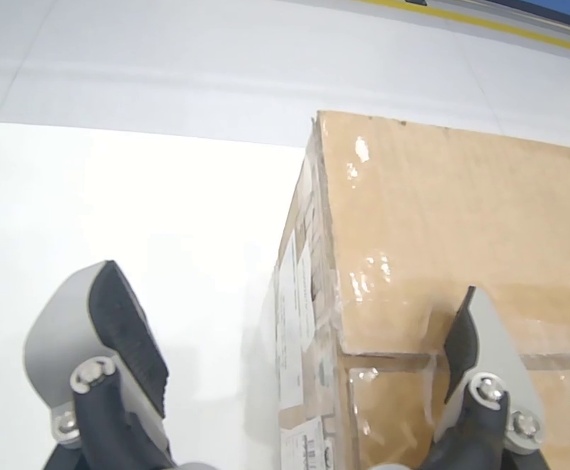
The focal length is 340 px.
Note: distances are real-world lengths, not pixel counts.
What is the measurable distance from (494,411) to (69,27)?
6.083ft

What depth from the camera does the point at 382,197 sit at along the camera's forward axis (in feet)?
0.47

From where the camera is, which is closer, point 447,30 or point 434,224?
point 434,224

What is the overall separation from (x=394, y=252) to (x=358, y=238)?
15 mm

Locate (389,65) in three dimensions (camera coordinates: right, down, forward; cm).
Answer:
(48.3, -78.8, 164.1)

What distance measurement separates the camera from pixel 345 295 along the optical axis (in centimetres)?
11.9

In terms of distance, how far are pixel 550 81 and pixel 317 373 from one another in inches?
95.86

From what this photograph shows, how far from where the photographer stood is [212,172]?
1.129 ft

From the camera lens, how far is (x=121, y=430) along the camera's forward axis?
65 mm

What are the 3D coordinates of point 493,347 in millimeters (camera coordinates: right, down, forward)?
(57, 30, 87)

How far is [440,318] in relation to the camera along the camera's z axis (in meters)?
0.12

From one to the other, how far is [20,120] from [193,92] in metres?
0.59

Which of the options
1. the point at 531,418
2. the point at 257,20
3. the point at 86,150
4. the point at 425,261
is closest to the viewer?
the point at 531,418

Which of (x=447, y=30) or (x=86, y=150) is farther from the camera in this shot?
(x=447, y=30)

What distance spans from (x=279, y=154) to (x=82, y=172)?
19.1cm

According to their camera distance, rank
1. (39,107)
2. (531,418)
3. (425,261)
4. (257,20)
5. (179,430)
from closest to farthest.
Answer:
(531,418)
(425,261)
(179,430)
(39,107)
(257,20)

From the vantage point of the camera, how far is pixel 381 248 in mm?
130

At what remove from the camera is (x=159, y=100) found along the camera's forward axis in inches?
50.43

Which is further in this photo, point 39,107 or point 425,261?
point 39,107

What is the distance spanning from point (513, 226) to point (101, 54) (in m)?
1.62

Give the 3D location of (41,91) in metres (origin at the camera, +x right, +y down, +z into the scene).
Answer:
(-0.853, -0.501, 1.211)

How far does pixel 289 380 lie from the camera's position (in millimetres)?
195

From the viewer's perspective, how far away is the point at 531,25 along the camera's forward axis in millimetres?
2189
